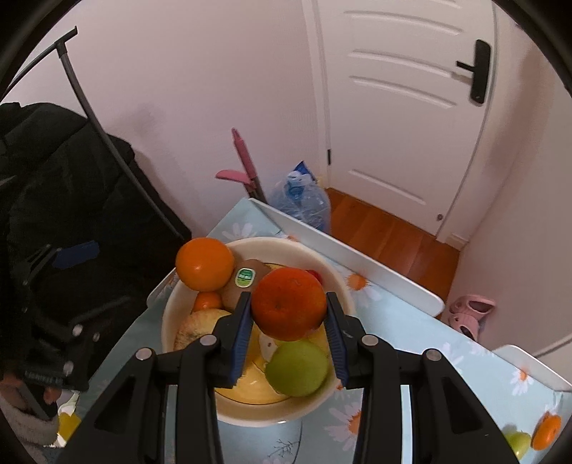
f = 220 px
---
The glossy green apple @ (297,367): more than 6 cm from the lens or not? Yep
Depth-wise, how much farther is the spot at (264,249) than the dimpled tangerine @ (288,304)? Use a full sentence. The front-to-back separation from the dimpled tangerine @ (288,304) back to the spot at (264,249) is 15.1 cm.
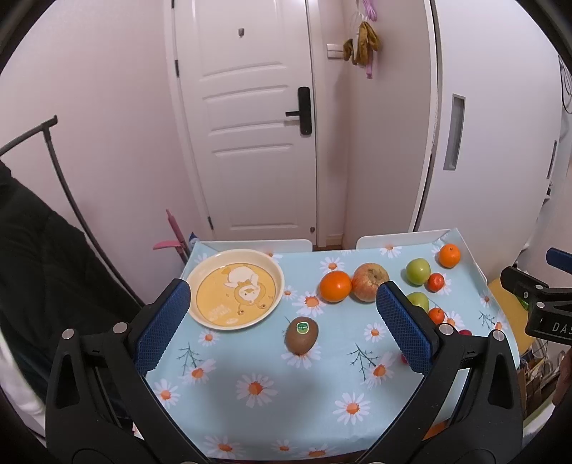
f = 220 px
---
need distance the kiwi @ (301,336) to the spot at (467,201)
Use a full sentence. The 3D distance between the kiwi @ (301,336) and the spot at (467,201) comes to 60.4 cm.
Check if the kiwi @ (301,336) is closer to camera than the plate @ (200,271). Yep
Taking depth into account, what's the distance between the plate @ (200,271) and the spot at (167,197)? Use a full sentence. The actual distance between the plate @ (200,271) and the spot at (167,197) is close to 82.7 cm.
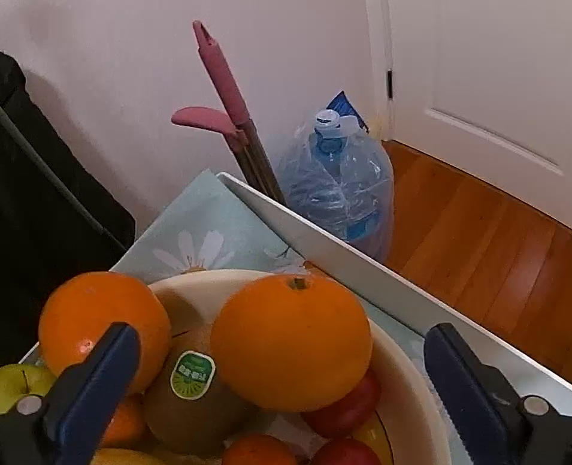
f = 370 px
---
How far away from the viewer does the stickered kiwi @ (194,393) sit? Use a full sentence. The distance between the lens and the stickered kiwi @ (194,393) is 13.4 cm.
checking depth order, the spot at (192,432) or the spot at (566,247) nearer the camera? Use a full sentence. Checking the spot at (192,432) against the spot at (566,247), the one with less depth is the spot at (192,432).
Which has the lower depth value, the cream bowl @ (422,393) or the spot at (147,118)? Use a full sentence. Of the cream bowl @ (422,393) and the spot at (147,118), the camera is closer to the cream bowl @ (422,393).
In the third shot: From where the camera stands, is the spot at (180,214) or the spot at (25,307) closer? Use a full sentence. The nearer to the camera, of the spot at (180,214) and the spot at (25,307), is the spot at (180,214).
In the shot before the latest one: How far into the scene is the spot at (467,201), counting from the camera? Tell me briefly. The spot at (467,201) is at a depth of 49.0 cm.
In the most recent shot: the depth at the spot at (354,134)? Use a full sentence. The camera sees the spot at (354,134) at a depth of 74.6 cm.
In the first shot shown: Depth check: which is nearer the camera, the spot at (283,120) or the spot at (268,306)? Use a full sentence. In the comparison between the spot at (283,120) and the spot at (268,306), the closer to the camera is the spot at (268,306).
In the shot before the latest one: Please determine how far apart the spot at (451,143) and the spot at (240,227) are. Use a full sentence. The direct distance between the spot at (451,143) and the spot at (240,227) works out to 137.5 cm.
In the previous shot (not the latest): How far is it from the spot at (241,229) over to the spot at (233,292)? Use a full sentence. In the real scene, the spot at (241,229) and the spot at (233,292) are separated by 116.7 cm, point to point.
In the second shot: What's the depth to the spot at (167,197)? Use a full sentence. Seen from the camera, the spot at (167,197) lies at a depth of 108.2 cm.
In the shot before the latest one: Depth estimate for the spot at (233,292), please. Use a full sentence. The spot at (233,292) lies at roughly 41.0 cm from the camera.
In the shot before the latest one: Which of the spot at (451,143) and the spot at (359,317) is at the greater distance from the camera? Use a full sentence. Between the spot at (451,143) and the spot at (359,317), the one lying at greater depth is the spot at (451,143).
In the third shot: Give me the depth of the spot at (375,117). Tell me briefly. The spot at (375,117) is at a depth of 123.8 cm.
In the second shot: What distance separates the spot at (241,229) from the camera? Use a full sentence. The distance between the lens and the spot at (241,229) is 155.7 cm.
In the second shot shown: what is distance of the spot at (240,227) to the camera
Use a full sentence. The distance between the lens and the spot at (240,227) is 154.8 cm.
